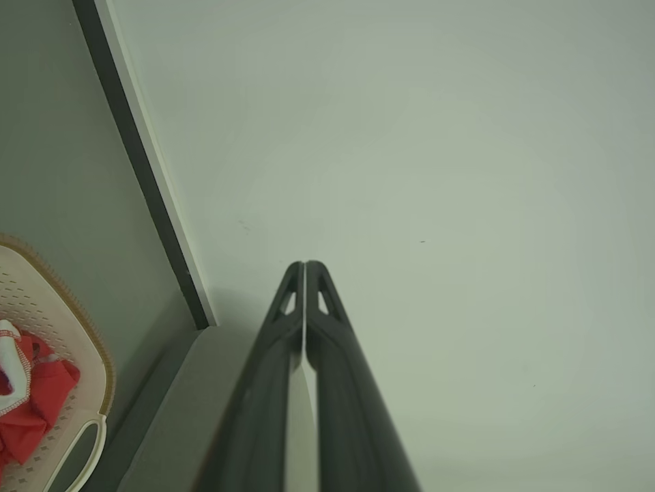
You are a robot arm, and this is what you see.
[request] Between the spot at <587, 126> and the spot at <216, 203>, how far is it? Give it in millimeters. Reply in plain English.
[reply] The real-world distance between the spot at <216, 203> and the spot at <587, 126> is approximately 670 mm.
[request] camera to the spot at <216, 203> distance pls
Give it in millimeters. Reply in plain English.
[reply] The spot at <216, 203> sits 657 mm from the camera.
[request] Which has the larger depth value, the spot at <69, 229> or the spot at <89, 425>? Reply in plain English.
[reply] Between the spot at <69, 229> and the spot at <89, 425>, the object deeper in the scene is the spot at <69, 229>.
[request] How far is the spot at <299, 198> from me, looking through this camera? Give it in millimeters. Reply in plain English.
[reply] Looking through the camera, the spot at <299, 198> is about 653 mm away.
